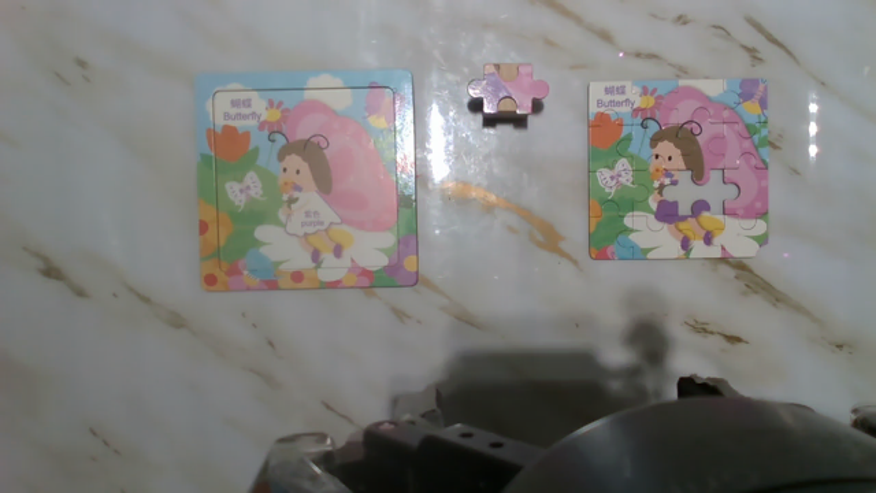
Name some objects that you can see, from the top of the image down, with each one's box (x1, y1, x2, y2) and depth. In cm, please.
pink puzzle piece: [468, 63, 549, 115], 39.4 cm
square butterfly jigsaw puzzle: [196, 70, 419, 292], 42.3 cm
square puzzle tray: [589, 79, 769, 260], 42.3 cm

